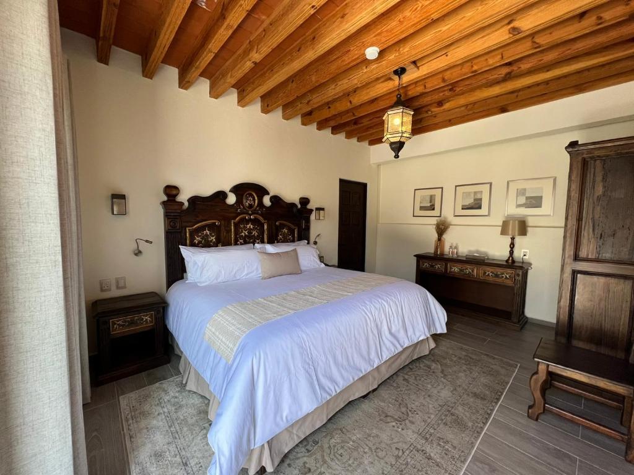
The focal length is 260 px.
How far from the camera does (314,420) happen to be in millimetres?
1655

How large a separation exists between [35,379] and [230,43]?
2.77 meters

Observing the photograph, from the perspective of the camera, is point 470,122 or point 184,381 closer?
point 184,381

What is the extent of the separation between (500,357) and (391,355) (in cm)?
147

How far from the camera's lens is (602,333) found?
207 cm

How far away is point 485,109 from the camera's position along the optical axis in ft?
11.1

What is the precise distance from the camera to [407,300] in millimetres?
2361

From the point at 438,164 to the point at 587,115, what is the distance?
6.02 ft

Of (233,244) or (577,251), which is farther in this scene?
(233,244)

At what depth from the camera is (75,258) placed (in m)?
1.55

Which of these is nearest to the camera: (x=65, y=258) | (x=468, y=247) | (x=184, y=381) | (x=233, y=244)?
(x=65, y=258)

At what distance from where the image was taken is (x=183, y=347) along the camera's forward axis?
6.53 ft

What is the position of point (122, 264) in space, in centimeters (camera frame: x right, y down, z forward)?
(-195, 27, 258)

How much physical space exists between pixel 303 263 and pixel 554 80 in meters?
3.39

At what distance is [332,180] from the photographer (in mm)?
4488

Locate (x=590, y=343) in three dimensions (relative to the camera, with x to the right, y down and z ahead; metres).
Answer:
(2.26, 0.88, 2.12)

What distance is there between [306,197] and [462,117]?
2514 millimetres

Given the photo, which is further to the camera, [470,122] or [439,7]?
[470,122]

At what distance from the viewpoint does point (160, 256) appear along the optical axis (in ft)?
9.25

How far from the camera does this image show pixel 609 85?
270cm

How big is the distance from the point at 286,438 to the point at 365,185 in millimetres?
4397

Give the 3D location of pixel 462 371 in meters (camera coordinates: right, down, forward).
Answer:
(1.37, 1.26, 2.41)

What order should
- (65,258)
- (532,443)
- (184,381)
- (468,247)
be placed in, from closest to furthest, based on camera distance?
(65,258), (532,443), (184,381), (468,247)
